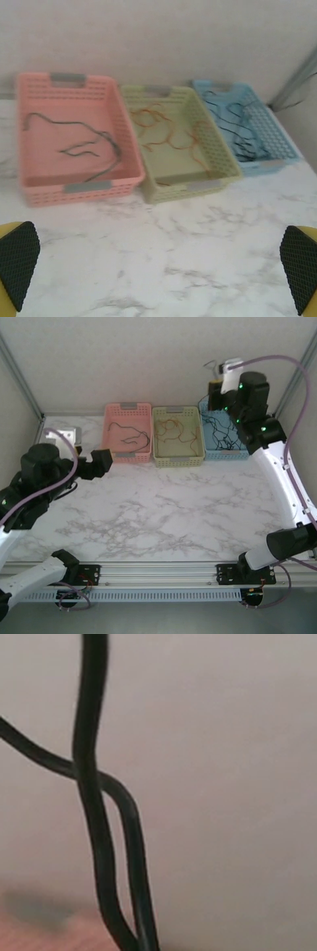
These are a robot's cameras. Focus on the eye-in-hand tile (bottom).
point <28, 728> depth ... 53.3 cm.
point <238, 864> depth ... 52.6 cm.
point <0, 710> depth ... 53.3 cm.
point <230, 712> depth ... 44.3 cm.
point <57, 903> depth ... 64.9 cm.
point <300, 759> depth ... 44.3 cm.
